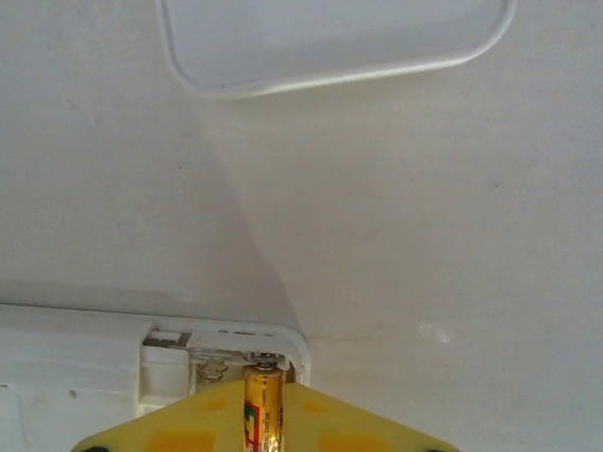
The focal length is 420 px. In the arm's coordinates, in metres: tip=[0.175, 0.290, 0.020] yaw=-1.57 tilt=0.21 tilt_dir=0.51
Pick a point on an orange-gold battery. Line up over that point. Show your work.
Orange-gold battery: at (263, 425)
Where the gripper would land: (266, 404)
Gap right in the picture ≈ 0.000 m
Gap up in the picture ≈ -0.001 m
Picture right, in the arm's axes = (cos(yaw), sin(yaw)) = (cos(-1.57), sin(-1.57)) = (0.001, -1.000)
Picture up, in the arm's axes = (-sin(yaw), cos(yaw)) = (1.000, 0.001)
Move = gap right × picture right + gap up × picture up = 0.000 × (0.001, -1.000) + (-0.001) × (1.000, 0.001) = (-0.001, 0.000) m
New position = tip + move = (0.175, 0.290) + (-0.001, 0.000) = (0.174, 0.290) m
Length of the move = √((-0.001)² + 0.000²) = 0.001 m
Lined up before moving (within 0.02 m)? 0.001 < 0.02, so yes
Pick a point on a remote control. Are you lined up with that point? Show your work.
Remote control: at (39, 383)
Where the gripper would land: (266, 404)
Gap right in the picture ≈ -0.047 m
Gap up in the picture ≈ 0.008 m
Picture right, in the arm's axes = (cos(yaw), sin(yaw)) = (cos(-1.57), sin(-1.57)) = (0.001, -1.000)
Picture up, in the arm's axes = (-sin(yaw), cos(yaw)) = (1.000, 0.001)
Move = gap right × picture right + gap up × picture up = -0.047 × (0.001, -1.000) + 0.008 × (1.000, 0.001) = (0.008, 0.047) m
New position = tip + move = (0.175, 0.290) + (0.008, 0.047) = (0.183, 0.337) m
Length of the move = √(0.008² + 0.047²) = 0.048 m
Lined up (within 0.02 m)? 0.048 ≥ 0.02, so no
